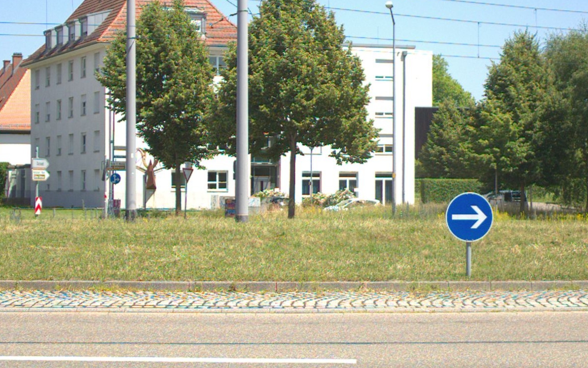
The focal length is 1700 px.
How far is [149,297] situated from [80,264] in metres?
2.82

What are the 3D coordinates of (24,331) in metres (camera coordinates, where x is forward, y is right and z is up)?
(15.62, -2.48, -1.34)

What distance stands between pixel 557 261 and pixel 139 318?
7.71 meters

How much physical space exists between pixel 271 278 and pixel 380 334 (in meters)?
4.64

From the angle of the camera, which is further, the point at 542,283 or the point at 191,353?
the point at 542,283

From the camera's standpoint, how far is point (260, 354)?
45.6 ft

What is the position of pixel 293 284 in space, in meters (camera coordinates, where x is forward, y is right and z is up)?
(19.70, -0.01, -1.16)

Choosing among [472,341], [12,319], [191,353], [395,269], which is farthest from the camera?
[395,269]

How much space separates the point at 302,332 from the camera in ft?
51.1

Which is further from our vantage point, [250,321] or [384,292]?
[384,292]

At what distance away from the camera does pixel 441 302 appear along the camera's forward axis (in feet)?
59.6

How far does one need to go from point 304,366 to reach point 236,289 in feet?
21.8

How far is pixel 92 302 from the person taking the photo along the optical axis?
18002 mm

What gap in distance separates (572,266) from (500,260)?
167 cm

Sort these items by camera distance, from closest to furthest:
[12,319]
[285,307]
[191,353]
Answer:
[191,353]
[12,319]
[285,307]

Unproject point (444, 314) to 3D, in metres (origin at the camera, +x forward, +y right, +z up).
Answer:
(17.51, 1.55, -1.34)

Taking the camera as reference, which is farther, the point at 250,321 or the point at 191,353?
the point at 250,321

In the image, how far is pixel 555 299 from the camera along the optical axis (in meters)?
18.6

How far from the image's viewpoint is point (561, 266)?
70.2 feet

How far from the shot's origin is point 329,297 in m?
18.7

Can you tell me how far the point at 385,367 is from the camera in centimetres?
1295

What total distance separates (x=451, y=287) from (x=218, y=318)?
4.04 m

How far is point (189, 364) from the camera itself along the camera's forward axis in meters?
13.0
